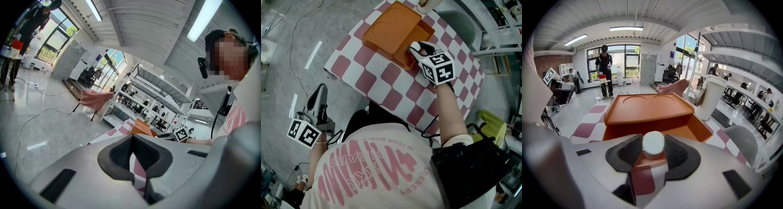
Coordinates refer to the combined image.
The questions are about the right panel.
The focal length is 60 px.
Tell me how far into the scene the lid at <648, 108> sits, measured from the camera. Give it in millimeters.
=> I'd say 169 mm.
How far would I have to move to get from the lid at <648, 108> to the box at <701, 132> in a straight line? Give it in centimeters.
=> My estimate is 16.8 cm.
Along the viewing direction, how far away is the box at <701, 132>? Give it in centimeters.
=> Estimated at 13.9 cm.
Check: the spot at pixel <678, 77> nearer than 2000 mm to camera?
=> no
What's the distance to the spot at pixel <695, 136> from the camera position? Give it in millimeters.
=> 161 mm from the camera.
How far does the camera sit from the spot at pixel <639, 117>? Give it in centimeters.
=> About 13.5 cm.
